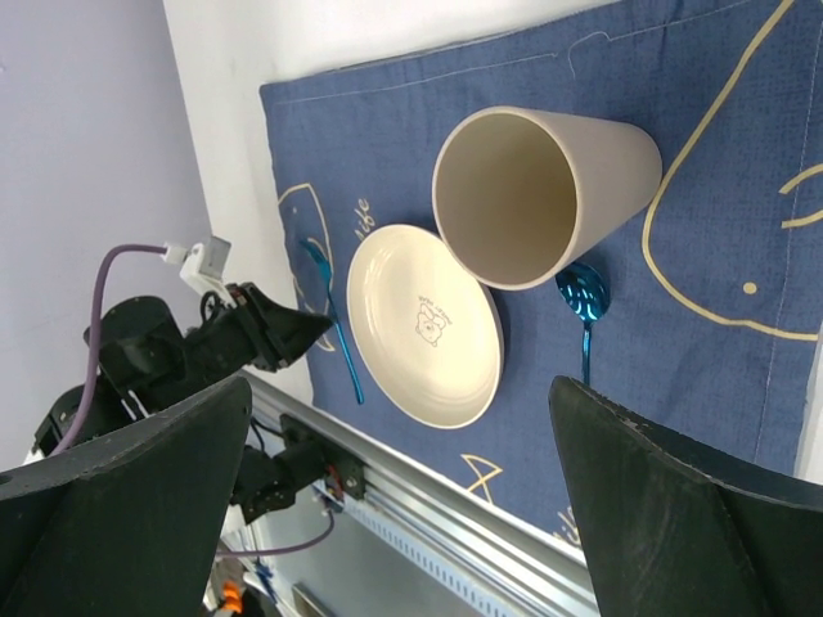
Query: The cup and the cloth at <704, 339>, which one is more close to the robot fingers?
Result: It would be the cup.
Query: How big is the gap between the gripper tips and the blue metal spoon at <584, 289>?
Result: I'd put it at 233 millimeters.
